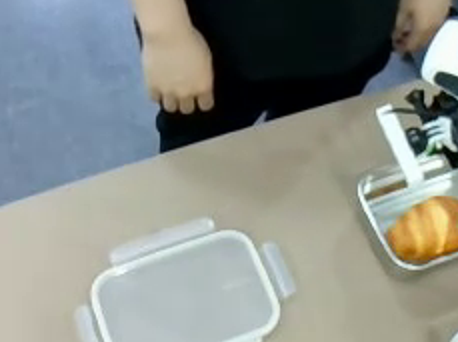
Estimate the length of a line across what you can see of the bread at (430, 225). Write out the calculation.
True span ≈ 6.4 cm
Edges: (420, 203), (444, 255)
Span in the image = sqrt((444 - 420)^2 + (255 - 203)^2) = 57 px
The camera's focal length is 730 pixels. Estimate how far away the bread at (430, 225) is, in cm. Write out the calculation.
Distance from the camera = focal length * true span / span in the image = 730 * 6.4 / 57 = 82.0 cm
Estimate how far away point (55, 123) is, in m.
1.899
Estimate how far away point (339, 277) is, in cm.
80.1
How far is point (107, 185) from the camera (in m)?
0.822
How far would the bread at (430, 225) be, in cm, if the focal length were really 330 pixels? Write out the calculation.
Distance from the camera = focal length * true span / span in the image = 330 * 6.4 / 57 = 37.1 cm
